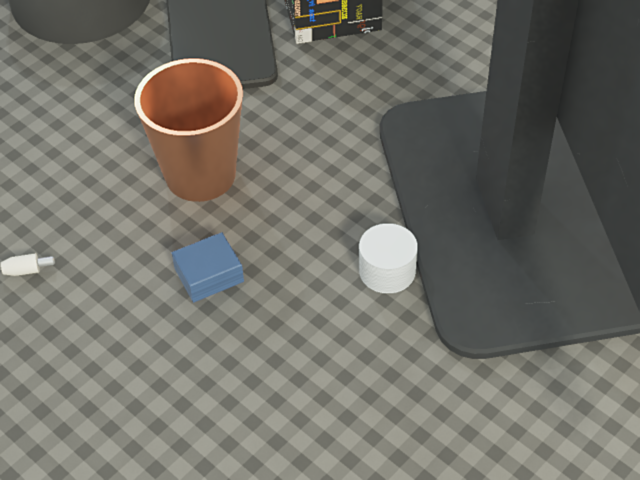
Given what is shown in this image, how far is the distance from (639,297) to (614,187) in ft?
0.193

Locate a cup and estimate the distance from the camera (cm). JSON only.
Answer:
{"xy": [193, 108], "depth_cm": 82.0}

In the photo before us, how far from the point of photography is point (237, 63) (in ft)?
2.926

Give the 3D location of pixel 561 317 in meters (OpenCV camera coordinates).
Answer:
(0.150, 0.048, 0.740)

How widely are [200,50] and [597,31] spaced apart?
1.226 feet

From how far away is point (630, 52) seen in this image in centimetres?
57.1

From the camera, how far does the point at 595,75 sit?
624mm

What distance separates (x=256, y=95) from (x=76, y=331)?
23.4cm

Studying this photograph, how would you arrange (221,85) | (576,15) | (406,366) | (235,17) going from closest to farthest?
(576,15) < (406,366) < (221,85) < (235,17)

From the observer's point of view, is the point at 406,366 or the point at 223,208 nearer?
the point at 406,366

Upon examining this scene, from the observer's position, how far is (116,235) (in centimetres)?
80.2

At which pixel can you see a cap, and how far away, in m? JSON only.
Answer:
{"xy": [387, 258], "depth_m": 0.751}

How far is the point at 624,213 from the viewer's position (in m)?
0.613

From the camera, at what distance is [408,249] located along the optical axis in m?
0.756

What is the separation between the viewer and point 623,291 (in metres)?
0.751

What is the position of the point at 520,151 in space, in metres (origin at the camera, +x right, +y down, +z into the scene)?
(0.120, -0.053, 0.714)

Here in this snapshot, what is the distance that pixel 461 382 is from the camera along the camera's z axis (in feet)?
2.375

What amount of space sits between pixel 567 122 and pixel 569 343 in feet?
0.465
